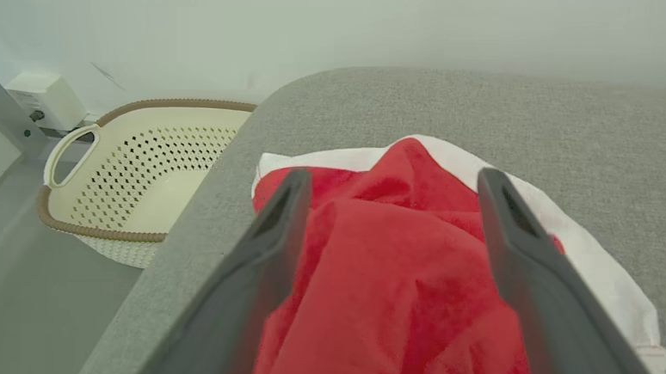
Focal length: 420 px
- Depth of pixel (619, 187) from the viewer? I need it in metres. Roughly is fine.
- 0.19 metres.
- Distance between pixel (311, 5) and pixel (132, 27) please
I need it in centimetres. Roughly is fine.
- 23 centimetres.
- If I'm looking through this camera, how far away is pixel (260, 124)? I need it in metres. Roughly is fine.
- 0.29 metres.
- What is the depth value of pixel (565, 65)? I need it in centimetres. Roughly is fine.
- 38 centimetres.
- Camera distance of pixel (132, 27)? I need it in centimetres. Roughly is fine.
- 51 centimetres.
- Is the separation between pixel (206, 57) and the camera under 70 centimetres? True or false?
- True.
